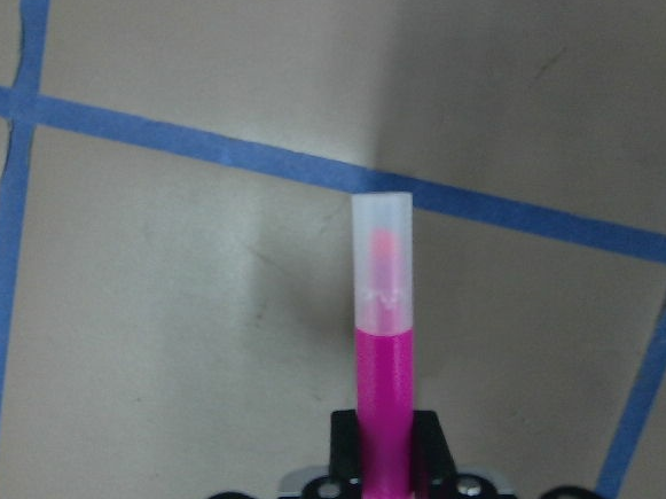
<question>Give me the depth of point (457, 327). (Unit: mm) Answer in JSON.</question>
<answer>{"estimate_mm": 196}</answer>
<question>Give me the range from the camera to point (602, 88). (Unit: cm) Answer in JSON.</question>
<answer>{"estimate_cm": 18}</answer>
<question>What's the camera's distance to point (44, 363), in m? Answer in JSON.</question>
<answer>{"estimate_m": 0.21}</answer>
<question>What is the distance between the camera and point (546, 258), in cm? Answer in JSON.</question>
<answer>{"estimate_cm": 19}</answer>
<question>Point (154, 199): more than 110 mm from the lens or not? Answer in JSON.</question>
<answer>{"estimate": true}</answer>
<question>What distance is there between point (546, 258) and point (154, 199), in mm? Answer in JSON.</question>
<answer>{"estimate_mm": 144}</answer>
